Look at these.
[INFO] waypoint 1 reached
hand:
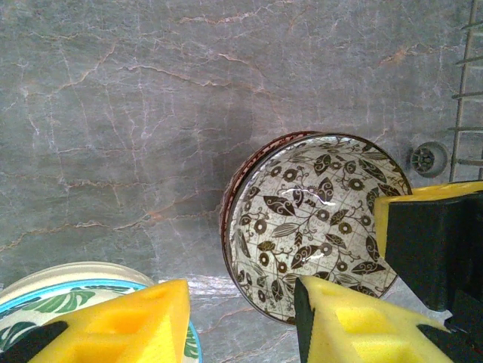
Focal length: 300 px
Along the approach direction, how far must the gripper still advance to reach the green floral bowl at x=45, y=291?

~1.5 cm.

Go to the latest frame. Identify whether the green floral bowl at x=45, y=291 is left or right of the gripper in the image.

Left.

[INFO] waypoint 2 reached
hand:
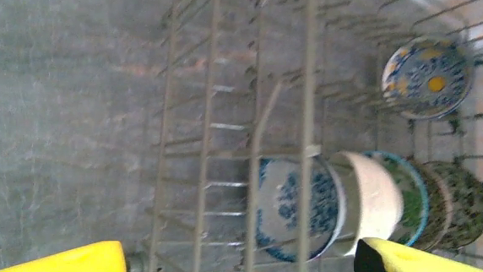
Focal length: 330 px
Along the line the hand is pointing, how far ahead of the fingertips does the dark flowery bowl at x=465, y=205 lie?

~26.9 cm.

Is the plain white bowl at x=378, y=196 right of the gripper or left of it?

Right.

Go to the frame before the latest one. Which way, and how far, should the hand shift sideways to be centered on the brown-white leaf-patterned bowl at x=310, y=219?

Right: 4.9 cm.

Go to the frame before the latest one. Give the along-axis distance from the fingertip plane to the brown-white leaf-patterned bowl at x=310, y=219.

~11.4 cm.

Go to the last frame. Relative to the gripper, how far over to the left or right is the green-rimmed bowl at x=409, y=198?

Right: 19.0 cm.

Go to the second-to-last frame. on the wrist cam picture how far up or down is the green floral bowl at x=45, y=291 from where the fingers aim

Down: 1.7 cm.

